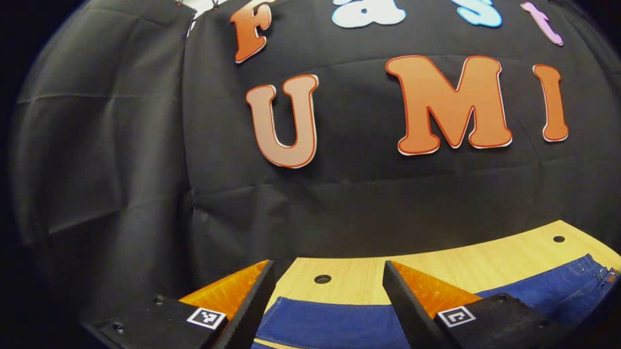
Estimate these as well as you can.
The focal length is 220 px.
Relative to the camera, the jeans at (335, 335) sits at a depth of 358 mm.
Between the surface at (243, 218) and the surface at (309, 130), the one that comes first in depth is the surface at (309, 130).
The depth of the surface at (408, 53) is 464 mm.
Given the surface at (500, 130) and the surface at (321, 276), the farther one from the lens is the surface at (321, 276).
